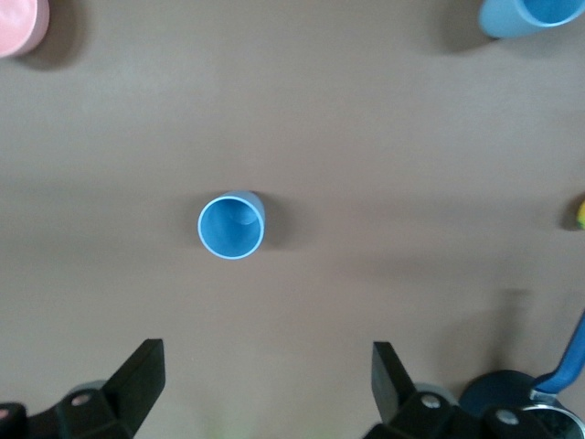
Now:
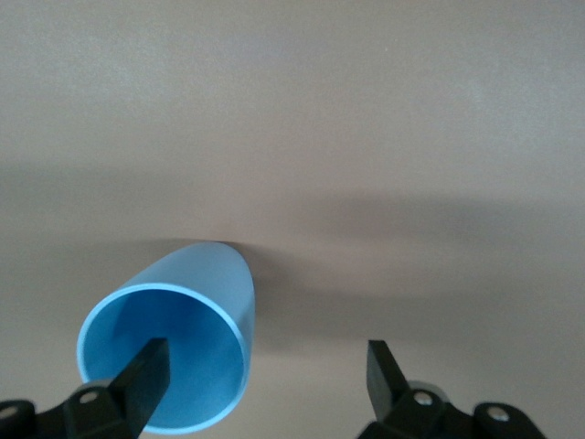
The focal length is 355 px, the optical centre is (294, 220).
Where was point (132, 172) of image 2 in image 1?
[203, 158]
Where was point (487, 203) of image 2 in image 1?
[378, 165]
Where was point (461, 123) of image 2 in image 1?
[360, 127]
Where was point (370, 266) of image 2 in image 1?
[322, 200]
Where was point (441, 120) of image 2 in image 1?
[350, 125]
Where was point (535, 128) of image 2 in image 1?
[397, 127]
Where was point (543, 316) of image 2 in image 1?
[415, 223]
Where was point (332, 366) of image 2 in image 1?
[307, 255]
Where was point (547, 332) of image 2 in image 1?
[418, 232]
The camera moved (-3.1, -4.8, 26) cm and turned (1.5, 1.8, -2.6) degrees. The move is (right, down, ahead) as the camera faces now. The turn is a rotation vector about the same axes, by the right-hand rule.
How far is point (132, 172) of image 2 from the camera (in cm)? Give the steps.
In image 1: (203, 158)
Lens distortion: small
Without the rotation = (203, 158) rotated by (-1.5, -1.8, 2.6) degrees = (194, 163)
Disparity in x = 194 - 132 = 62 px
Pixels from centre = 194 - 294 = -100 px
Depth = (focal length · move right - pixels from centre · move ahead) / disparity = (355 · (-3.1) - (-100) · 26) / 62 = (-1100.5 - (-2600)) / 62 = 1499.5 / 62 = 24.2 cm
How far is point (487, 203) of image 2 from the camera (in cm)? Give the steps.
In image 1: (378, 165)
Lens distortion: small
Without the rotation = (378, 165) rotated by (-1.5, -1.8, 2.6) degrees = (368, 178)
Disparity in x = 368 - 487 = -119 px
Pixels from centre = 368 - 294 = 74 px
Depth = (focal length · move right - pixels from centre · move ahead) / disparity = (355 · (-3.1) - 74 · 26) / (-119) = (-1100.5 - 1924) / (-119) = -3024.5 / (-119) = 25.4 cm
